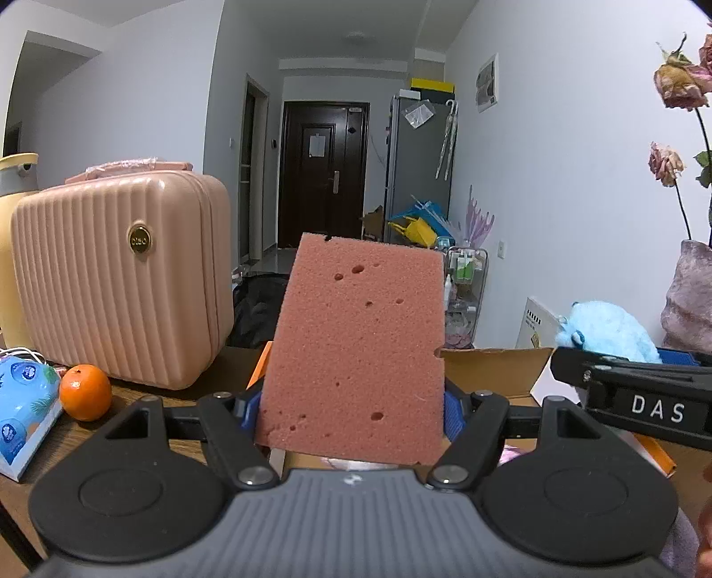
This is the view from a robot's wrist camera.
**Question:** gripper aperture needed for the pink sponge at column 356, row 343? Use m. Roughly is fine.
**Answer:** about 0.07 meters

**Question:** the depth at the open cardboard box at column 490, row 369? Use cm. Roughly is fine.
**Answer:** about 34 centimeters

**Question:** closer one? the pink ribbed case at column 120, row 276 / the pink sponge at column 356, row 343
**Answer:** the pink sponge

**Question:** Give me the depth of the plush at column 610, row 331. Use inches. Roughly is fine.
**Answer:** about 5 inches

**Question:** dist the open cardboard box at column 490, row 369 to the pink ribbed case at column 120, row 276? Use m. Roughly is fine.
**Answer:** about 0.40 meters

